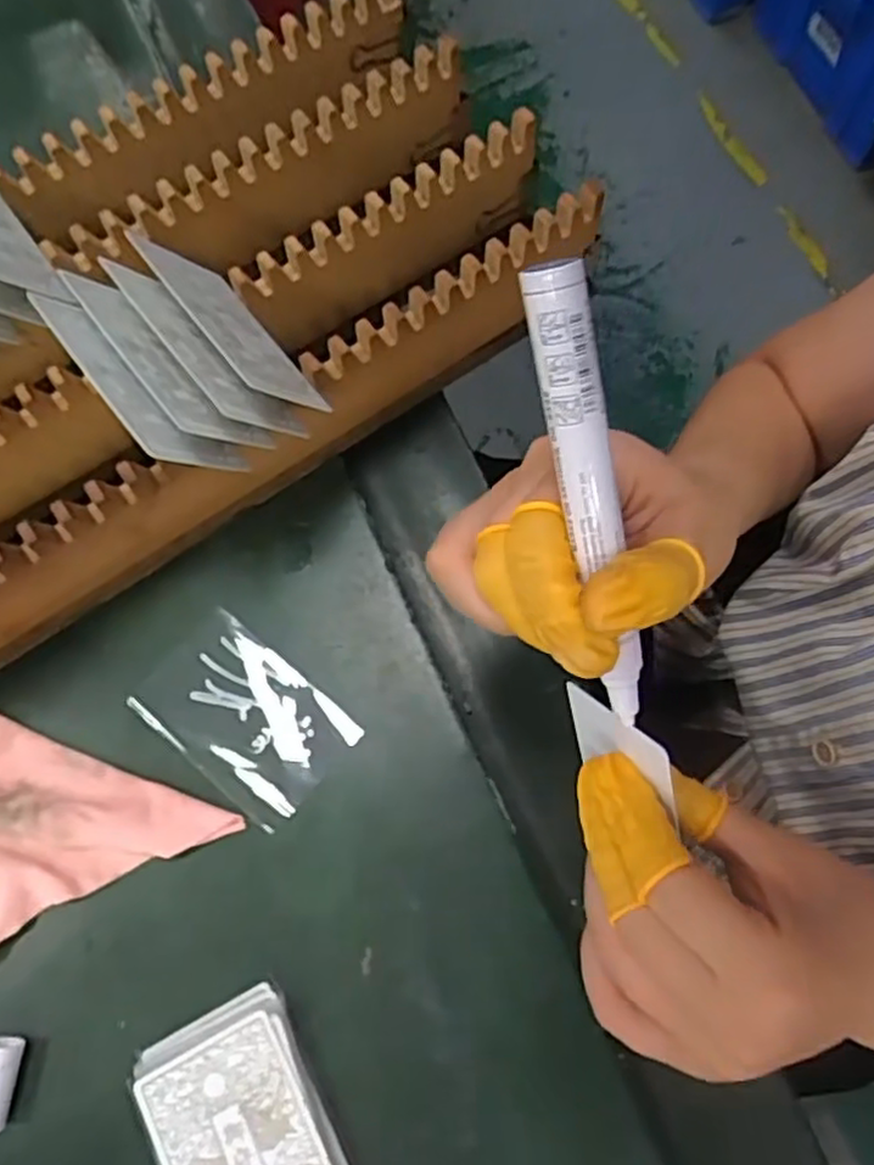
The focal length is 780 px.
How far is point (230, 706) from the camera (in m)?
0.334
